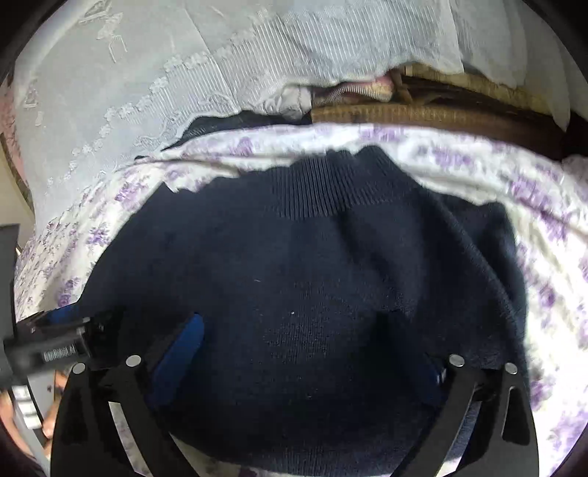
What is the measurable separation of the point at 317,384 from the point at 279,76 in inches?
18.21

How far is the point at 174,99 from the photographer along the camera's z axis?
381 millimetres

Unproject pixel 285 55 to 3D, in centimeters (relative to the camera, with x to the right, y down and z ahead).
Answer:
(-2.0, -35.4, 30.4)

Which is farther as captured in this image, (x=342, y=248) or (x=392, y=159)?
(x=392, y=159)

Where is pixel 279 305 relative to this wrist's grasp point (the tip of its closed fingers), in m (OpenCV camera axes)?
(-0.010, -0.006, -0.010)

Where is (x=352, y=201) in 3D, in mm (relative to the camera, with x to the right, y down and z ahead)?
(40, -33, 156)

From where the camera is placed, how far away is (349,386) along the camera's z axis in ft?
0.29

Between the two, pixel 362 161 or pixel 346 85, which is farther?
pixel 346 85

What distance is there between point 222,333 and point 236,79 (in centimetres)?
45.6

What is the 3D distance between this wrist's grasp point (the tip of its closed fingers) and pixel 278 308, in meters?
0.02

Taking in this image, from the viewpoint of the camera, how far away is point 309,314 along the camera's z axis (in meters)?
0.11

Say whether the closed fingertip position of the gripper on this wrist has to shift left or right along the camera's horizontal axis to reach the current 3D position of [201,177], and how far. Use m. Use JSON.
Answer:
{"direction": "left", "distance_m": 0.140}

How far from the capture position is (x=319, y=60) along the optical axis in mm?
301

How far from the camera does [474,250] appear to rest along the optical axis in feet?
0.36

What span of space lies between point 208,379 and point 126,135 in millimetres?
660

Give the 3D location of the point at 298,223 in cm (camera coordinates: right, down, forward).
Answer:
(0.2, -1.7, 15.4)

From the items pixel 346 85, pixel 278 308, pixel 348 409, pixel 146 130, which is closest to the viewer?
pixel 348 409

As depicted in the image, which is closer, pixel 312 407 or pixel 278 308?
pixel 312 407

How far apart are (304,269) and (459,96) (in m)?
0.49

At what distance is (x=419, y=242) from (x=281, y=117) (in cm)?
40.5

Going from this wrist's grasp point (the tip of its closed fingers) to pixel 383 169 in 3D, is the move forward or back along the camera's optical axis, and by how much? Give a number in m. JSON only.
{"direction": "forward", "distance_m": 0.039}

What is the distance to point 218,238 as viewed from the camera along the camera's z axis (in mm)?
156

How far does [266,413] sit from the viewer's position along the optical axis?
0.272 feet

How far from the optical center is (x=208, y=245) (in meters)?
0.15

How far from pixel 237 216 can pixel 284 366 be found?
11.3cm

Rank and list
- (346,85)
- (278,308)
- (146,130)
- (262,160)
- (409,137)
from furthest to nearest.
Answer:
(146,130), (346,85), (262,160), (409,137), (278,308)

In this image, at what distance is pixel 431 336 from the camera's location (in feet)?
0.32
